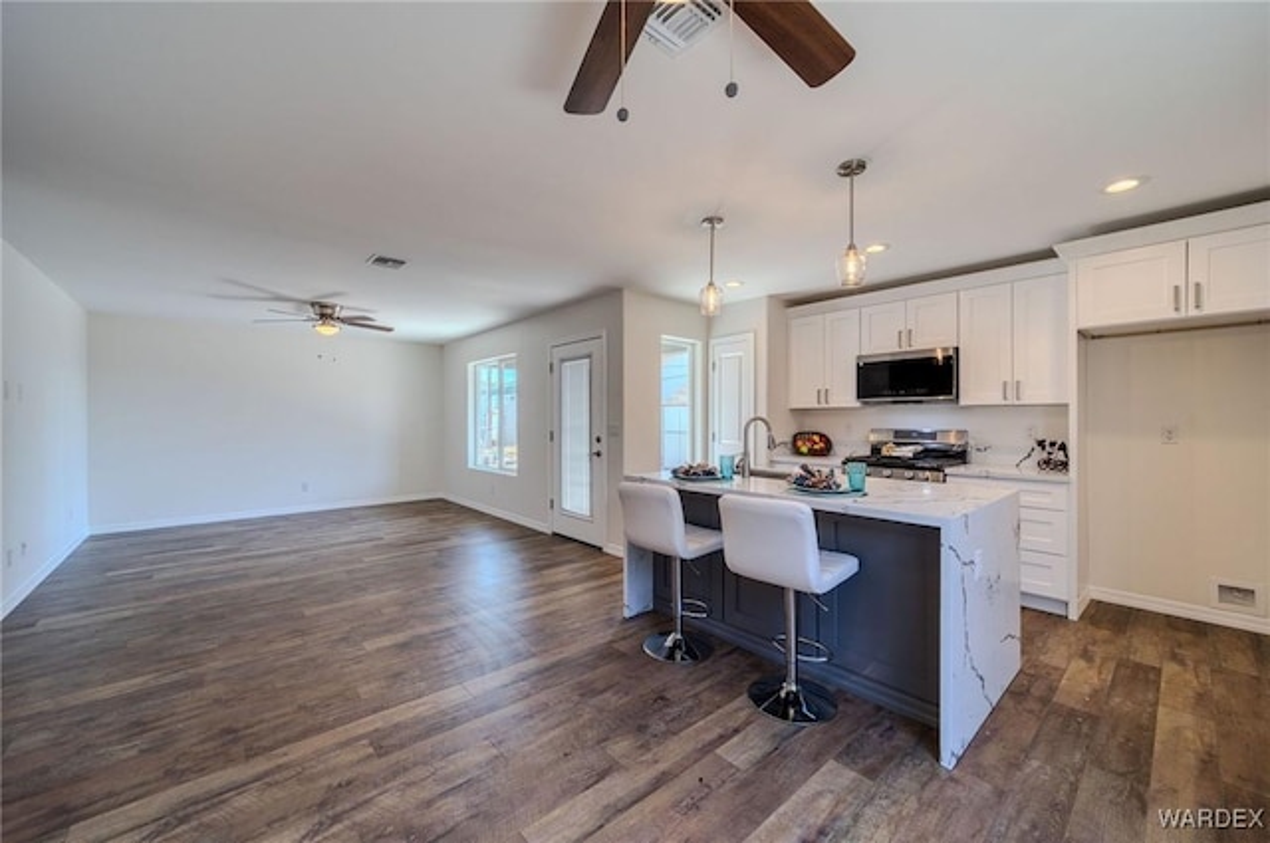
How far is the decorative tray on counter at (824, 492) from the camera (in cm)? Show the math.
Edge pixels: (790, 490), (866, 493)
Actual span ≈ 36.1 cm
Span in the image = √((866 − 790)² + (493 − 490)²) = 76 px
Focal length ≈ 510 px
Depth = focal length × actual span ÷ span in the image = 510 × 36.1 ÷ 76 = 242.2 cm
